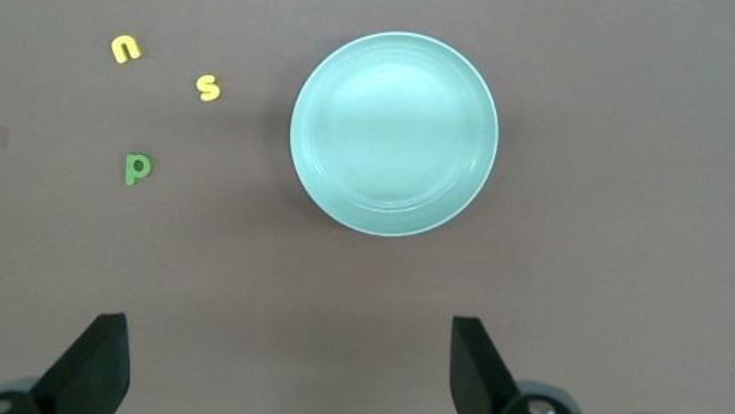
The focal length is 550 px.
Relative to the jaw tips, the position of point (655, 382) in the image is lower.
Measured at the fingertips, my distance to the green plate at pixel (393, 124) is 39.1 centimetres.
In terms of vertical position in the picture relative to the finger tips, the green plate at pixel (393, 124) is further up.
